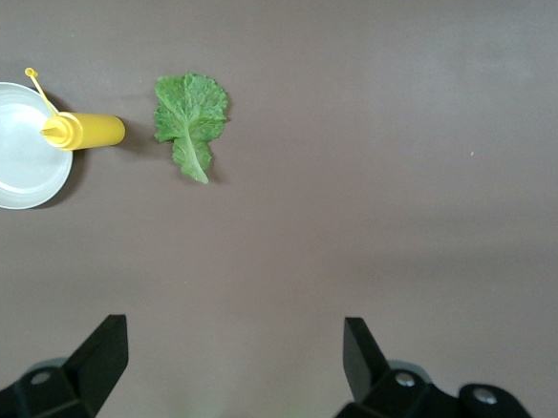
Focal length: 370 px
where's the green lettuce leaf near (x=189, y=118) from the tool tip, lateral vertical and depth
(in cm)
It's 9.7 centimeters to the left, 12.3 centimeters up and 41.6 centimeters forward.
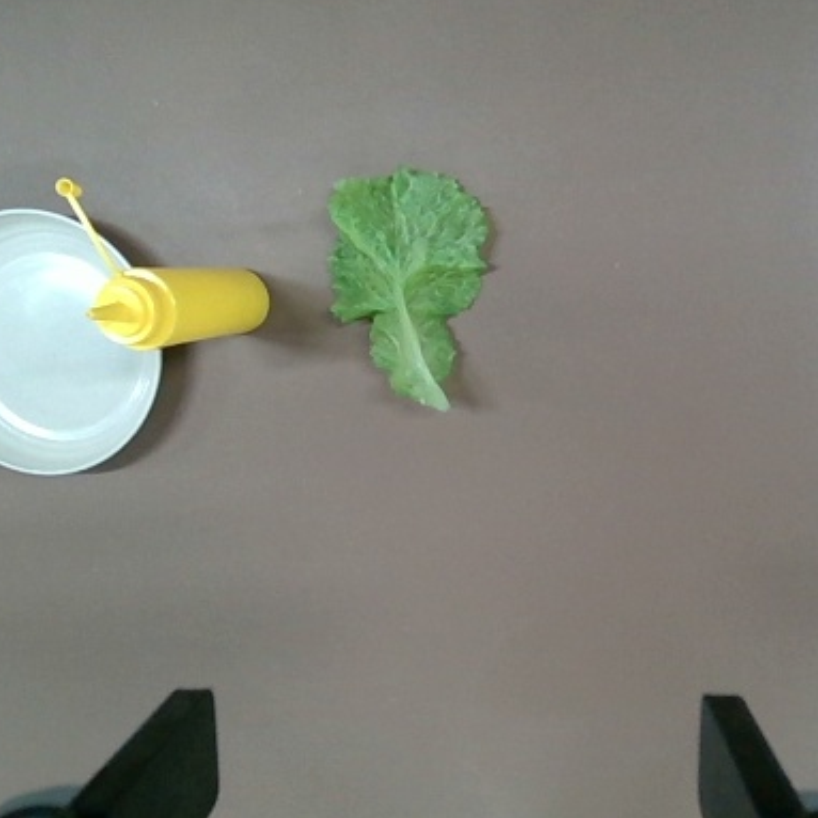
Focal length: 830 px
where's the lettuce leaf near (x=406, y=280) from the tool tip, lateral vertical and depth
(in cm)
It's 6.4 centimeters to the left, 10.3 centimeters up and 42.5 centimeters forward.
